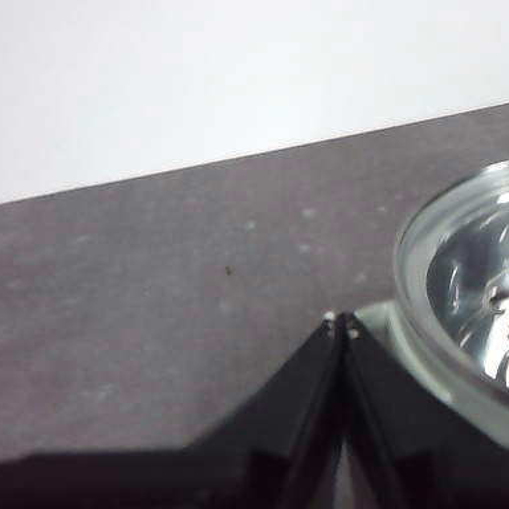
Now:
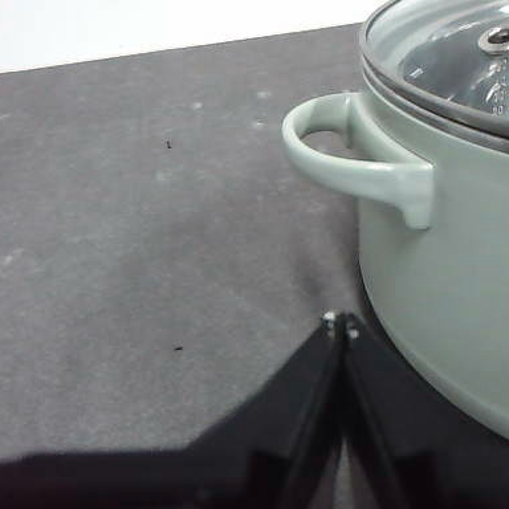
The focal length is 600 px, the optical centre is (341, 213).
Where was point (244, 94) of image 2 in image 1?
[291, 213]
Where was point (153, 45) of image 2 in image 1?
[208, 156]
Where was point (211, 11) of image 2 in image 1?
[260, 124]
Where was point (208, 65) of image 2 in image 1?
[258, 178]
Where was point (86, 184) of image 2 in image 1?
[160, 314]
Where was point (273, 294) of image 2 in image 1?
hidden
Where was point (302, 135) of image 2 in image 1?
hidden
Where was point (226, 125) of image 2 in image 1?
[276, 248]
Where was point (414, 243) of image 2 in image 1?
hidden
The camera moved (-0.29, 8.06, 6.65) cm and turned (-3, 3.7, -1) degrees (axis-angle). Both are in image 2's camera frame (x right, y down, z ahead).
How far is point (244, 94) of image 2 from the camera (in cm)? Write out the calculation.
Match in image 1: (291, 213)
Lens distortion: small
Without the rotation = (291, 213) rotated by (3, -3.7, 1) degrees = (252, 180)
Shift in y = 180 − 94 = 86 px
Pixels from centre = 180 − 213 = -33 px
Depth = (focal length × move down − pixels from centre × move ahead) ÷ shift = (600 × 8.06 − (-33) × 6.65) ÷ 86 = (4836 − (-219.45)) ÷ 86 = 5055.45 ÷ 86 = 58.8 cm
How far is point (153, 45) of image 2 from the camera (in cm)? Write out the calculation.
Match in image 1: (208, 156)
Lens distortion: small
Without the rotation = (208, 156) rotated by (3, -3.7, 1) degrees = (167, 120)
Shift in y = 120 − 45 = 75 px
Pixels from centre = 120 − 213 = -93 px
Depth = (focal length × move down − pixels from centre × move ahead) ÷ shift = (600 × 8.06 − (-93) × 6.65) ÷ 75 = (4836 − (-618.45)) ÷ 75 = 5454.45 ÷ 75 = 72.7 cm
